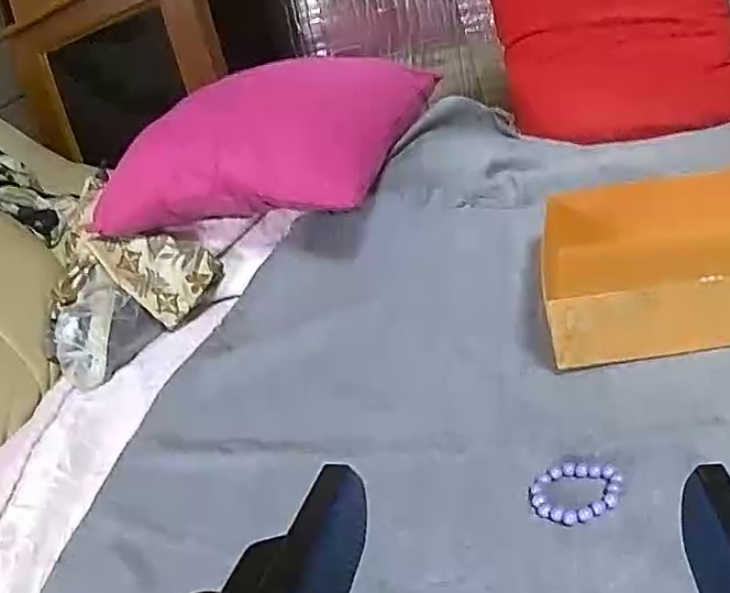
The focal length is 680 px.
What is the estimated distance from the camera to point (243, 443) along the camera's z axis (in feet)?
1.78

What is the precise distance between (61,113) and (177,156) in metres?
0.56

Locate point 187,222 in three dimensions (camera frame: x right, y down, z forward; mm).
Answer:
(-229, -92, 838)

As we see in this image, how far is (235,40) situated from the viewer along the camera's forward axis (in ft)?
3.85

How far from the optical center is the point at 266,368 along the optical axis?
0.63 m

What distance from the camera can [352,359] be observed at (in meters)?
0.60

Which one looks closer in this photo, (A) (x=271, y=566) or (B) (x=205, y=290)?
(A) (x=271, y=566)

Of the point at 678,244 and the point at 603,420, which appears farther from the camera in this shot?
the point at 678,244

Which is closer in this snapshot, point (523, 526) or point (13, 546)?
point (523, 526)

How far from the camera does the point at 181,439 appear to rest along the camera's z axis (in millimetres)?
576

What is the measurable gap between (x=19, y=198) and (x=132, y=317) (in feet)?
1.15

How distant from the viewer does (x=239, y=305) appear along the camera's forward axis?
764 mm

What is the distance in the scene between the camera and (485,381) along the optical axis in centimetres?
52.2

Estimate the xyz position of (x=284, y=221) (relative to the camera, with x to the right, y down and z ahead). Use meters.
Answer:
(-0.105, -0.094, 0.856)

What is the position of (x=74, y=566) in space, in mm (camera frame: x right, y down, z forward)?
(-244, 209, 479)

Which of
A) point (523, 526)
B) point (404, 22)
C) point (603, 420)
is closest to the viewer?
point (523, 526)

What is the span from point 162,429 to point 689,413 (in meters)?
0.45

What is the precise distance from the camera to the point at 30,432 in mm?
707

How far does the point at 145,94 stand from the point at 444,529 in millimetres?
991

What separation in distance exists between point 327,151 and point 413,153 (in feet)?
0.56

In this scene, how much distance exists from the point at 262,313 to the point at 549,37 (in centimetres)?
66.7

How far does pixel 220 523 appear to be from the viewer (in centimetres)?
47.6

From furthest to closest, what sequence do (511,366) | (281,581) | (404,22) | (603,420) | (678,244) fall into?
(404,22)
(678,244)
(511,366)
(603,420)
(281,581)
